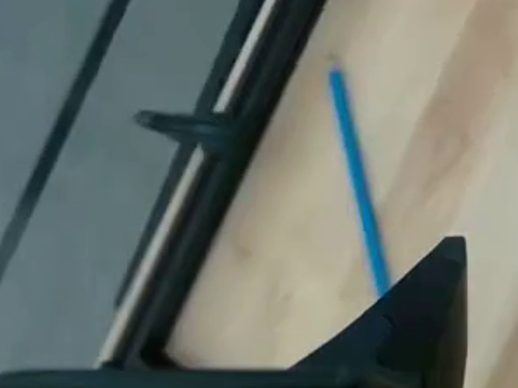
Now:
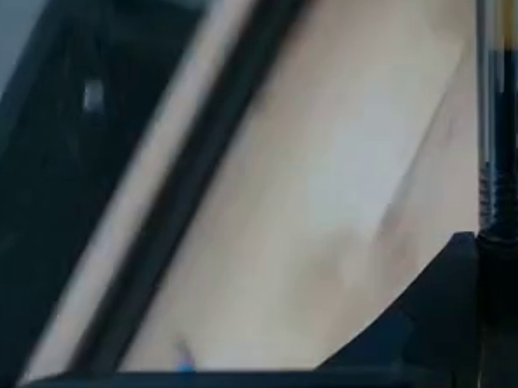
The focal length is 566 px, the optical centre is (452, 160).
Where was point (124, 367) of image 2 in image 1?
[290, 81]
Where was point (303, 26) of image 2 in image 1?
out of view
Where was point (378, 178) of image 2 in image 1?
out of view
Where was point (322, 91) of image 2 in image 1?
out of view
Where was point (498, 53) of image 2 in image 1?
moved
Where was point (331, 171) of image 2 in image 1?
out of view
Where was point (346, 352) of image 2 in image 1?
on the gripper
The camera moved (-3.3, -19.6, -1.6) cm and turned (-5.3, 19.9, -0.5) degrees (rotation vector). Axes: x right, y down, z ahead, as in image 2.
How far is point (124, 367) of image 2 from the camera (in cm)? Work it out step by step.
In image 1: (290, 81)
Lens distortion: small
With the camera's turn undone = (290, 81) rotated by (5.3, -19.9, 0.5) degrees = (37, 3)
Parallax in y = 3 - 367 = -364 px
Pixels from centre = 3 - 160 = -157 px
Depth = (focal length · move down - pixels from centre · move ahead) / parallax = (566 · (-19.6) - (-157) · (-1.6)) / (-364) = (-11093.6 - 251.2) / (-364) = -11344.8 / (-364) = 31.2 cm
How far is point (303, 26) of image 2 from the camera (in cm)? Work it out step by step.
In image 1: out of view, so can't triangulate
Depth ≈ 32.2 cm
